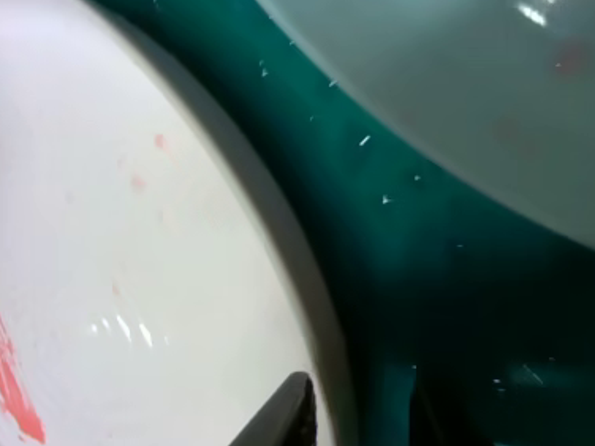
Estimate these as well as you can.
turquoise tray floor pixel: 540,359
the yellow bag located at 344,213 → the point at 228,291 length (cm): Not in view.
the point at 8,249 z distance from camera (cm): 15.1
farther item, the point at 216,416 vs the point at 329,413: point at 216,416
